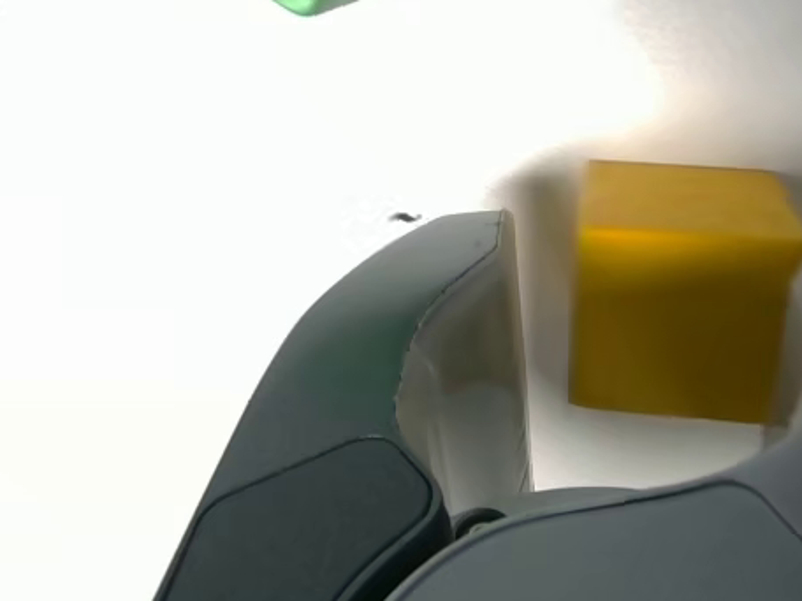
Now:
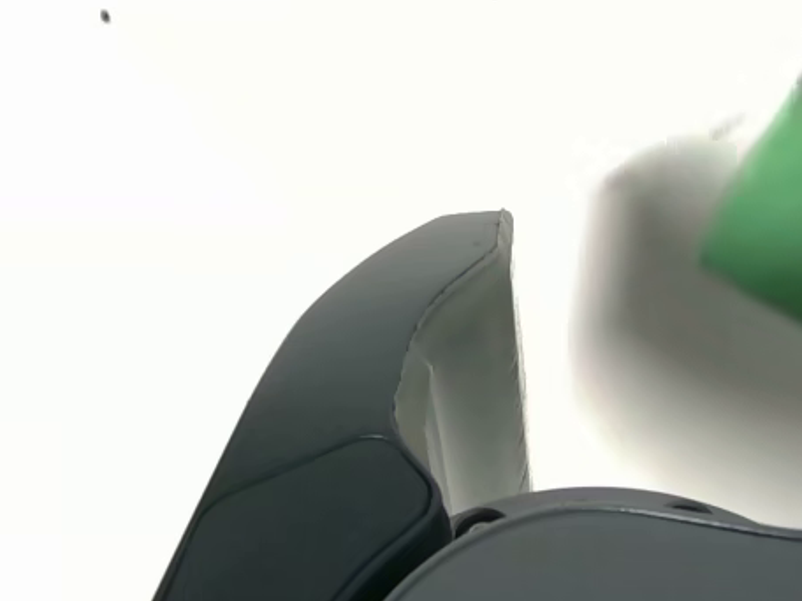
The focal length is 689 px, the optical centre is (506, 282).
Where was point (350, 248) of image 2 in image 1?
out of view
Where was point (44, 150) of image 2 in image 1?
out of view
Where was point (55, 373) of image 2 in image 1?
out of view
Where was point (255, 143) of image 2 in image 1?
out of view
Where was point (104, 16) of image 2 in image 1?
out of view
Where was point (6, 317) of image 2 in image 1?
out of view
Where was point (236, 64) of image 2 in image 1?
out of view
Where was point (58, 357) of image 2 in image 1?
out of view
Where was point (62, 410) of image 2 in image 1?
out of view
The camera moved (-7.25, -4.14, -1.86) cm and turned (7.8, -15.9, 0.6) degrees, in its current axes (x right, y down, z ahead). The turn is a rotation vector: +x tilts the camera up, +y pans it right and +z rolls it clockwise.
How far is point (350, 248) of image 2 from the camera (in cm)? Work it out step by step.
In image 1: out of view, so can't triangulate
Depth: about 22.5 cm
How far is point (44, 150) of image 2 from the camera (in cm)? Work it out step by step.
In image 1: out of view, so can't triangulate
Depth: about 26.3 cm
